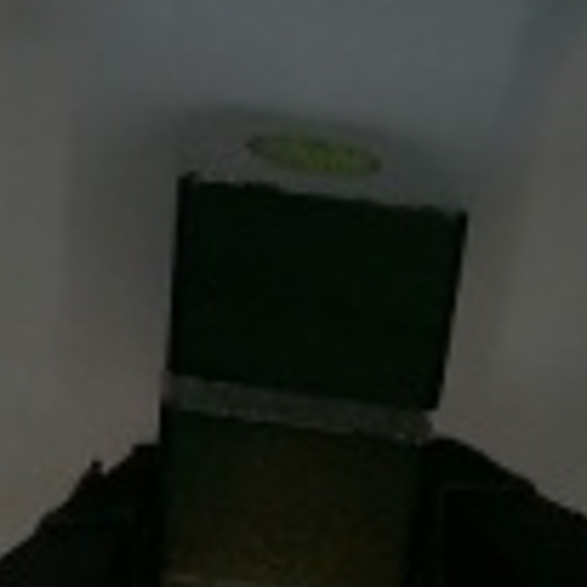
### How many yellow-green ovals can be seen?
There is one yellow-green oval.

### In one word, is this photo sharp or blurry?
Blurry

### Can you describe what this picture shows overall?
A blocky object with a very dark section, a thin grey band and a brownish lower part stands out against a plain pale grey background. A yellow-green oval mark sits on a pale grey strip at its top end, and dark shapes flank it in the lower corners.

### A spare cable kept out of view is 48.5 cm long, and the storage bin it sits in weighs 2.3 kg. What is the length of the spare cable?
48.5 cm

### Work out which of the spot at x=19, y=219 and the spot at x=242, y=287 is closer to the camera.
spot at x=242, y=287

### Which of the two, the point located at x=299, y=498 or the spot at x=464, y=99, is further from the camera?
spot at x=464, y=99

